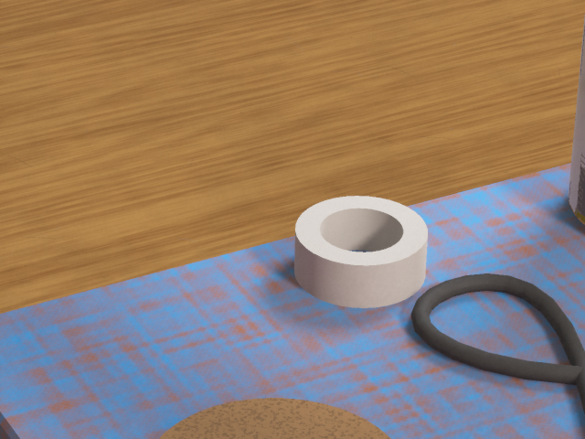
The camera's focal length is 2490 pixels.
From point (409, 193), how far is point (393, 243), in cm? Roughly is fine. Write numbers in words.
One hundred twenty-five centimetres.
In the actual world, point (543, 33) is how far from point (260, 153), in cm? Roughly is fine. Write numbers in words.
Thirty-seven centimetres.
Depth-wise, which is further back, point (543, 33) or point (393, 243)?
Point (543, 33).
